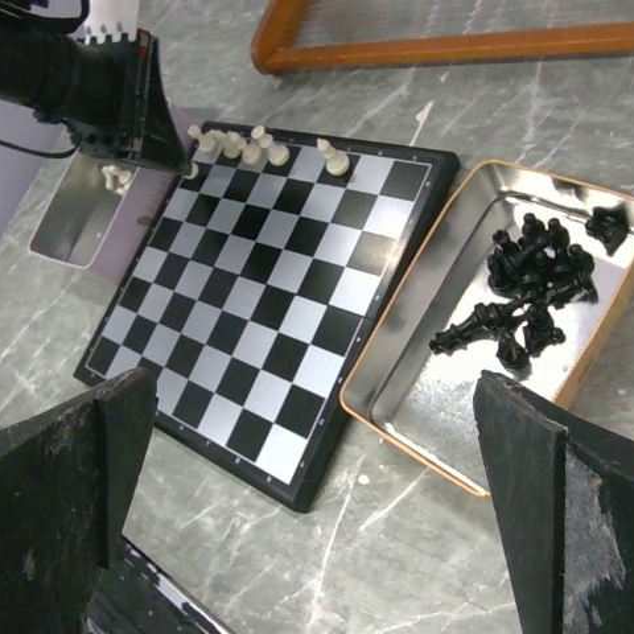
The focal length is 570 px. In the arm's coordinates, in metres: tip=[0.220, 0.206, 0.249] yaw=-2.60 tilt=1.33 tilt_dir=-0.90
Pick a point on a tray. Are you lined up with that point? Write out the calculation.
Tray: at (408, 383)
Where the gripper would land, going straight down: (504, 493)
Offset right in the picture ≈ -0.057 m
Offset up in the picture ≈ 0.076 m
Picture right, in the arm's axes = (cos(yaw), sin(yaw)) = (cos(-2.60), sin(-2.60)) = (-0.857, -0.516)
Picture up, in the arm's axes = (-sin(yaw), cos(yaw)) = (0.516, -0.857)
Move = offset right × picture right + offset up × picture up = -0.057 × (-0.857, -0.516) + 0.076 × (0.516, -0.857) = (0.088, -0.036) m
Target = tip + move = (0.220, 0.206) + (0.088, -0.036) = (0.308, 0.170) m
Length of the move = √(0.088² + (-0.036)²) = 0.095 m
Lined up (within 0.02 m)? 0.095 ≥ 0.02, so no
